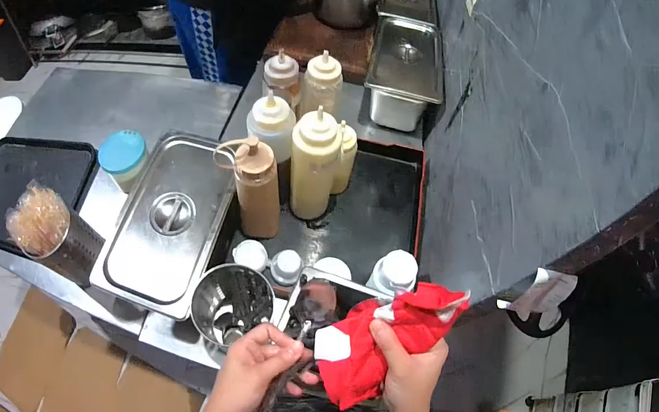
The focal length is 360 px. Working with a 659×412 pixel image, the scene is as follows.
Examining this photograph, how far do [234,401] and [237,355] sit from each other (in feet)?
0.16

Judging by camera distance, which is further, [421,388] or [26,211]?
[26,211]

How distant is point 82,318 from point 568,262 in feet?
5.25

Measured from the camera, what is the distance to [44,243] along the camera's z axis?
45.3cm

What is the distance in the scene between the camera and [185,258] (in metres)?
0.52

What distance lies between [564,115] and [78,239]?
2.308 ft

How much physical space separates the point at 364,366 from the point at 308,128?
0.34m

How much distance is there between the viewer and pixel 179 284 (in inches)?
19.41

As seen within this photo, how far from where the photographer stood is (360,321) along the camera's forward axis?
1.101ft

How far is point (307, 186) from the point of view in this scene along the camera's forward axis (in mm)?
614

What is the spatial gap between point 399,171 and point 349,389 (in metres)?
0.56

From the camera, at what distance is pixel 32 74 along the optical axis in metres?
1.84

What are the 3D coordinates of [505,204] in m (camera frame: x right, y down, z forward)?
(0.216, -0.002, 0.399)

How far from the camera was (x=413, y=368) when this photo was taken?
31.3 cm

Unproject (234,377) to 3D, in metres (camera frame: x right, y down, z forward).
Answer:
(-0.084, 0.159, 0.295)

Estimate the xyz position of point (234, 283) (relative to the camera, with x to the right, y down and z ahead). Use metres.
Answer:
(-0.148, 0.124, 0.544)

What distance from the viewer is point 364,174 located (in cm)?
79.8

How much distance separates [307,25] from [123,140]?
0.64 metres

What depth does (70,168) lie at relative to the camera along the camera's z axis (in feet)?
2.29
